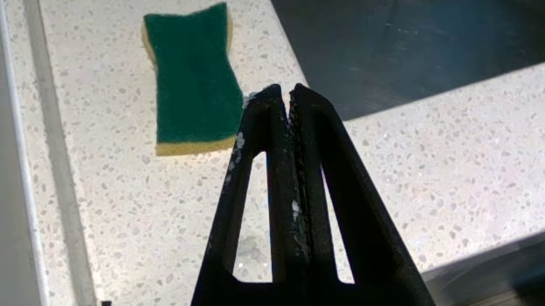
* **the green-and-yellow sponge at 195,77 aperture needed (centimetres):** 5.0
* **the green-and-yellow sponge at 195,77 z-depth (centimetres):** 36.1
